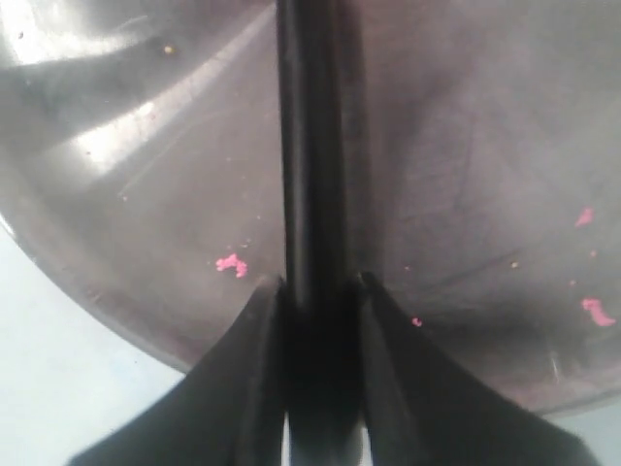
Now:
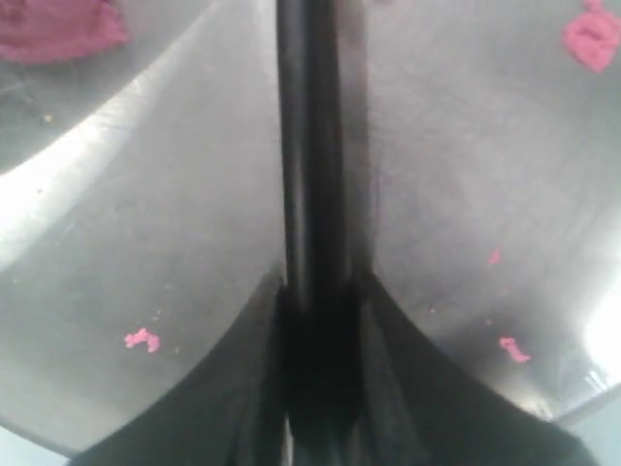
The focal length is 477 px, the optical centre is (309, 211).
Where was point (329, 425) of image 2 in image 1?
moved
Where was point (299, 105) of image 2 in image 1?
moved
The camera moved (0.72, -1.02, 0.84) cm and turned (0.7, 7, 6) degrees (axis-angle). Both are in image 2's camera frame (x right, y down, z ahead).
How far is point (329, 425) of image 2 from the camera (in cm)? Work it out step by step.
Match in image 1: it moved, so can't triangulate
Depth by eye ≈ 10.6 cm
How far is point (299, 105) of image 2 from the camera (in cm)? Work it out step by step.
Match in image 1: it moved, so can't triangulate
Depth by eye ≈ 10.7 cm
